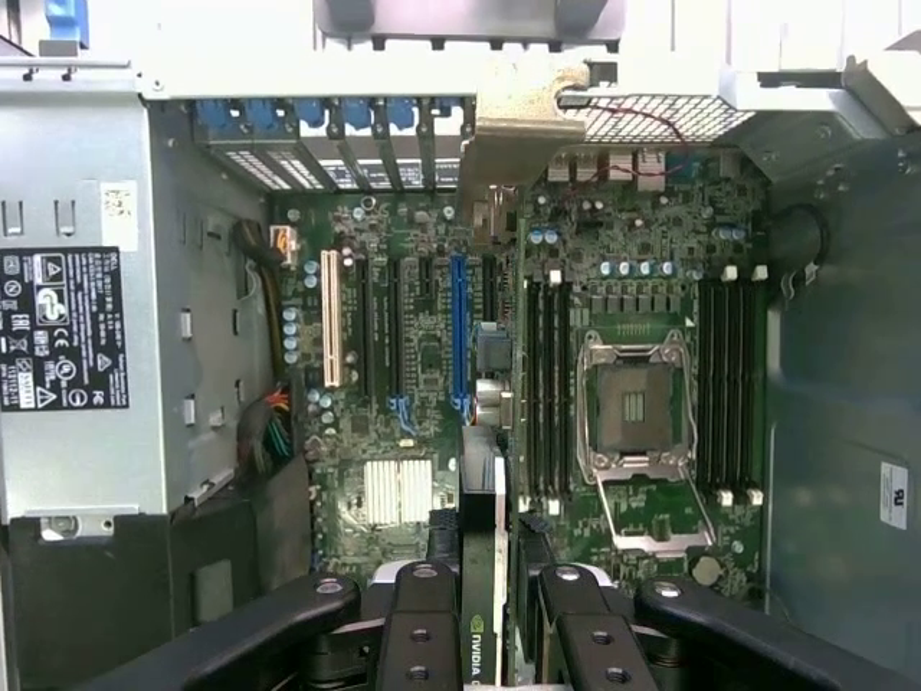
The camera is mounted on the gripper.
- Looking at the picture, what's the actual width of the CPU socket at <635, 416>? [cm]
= 7.8
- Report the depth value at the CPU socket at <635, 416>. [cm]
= 37.9
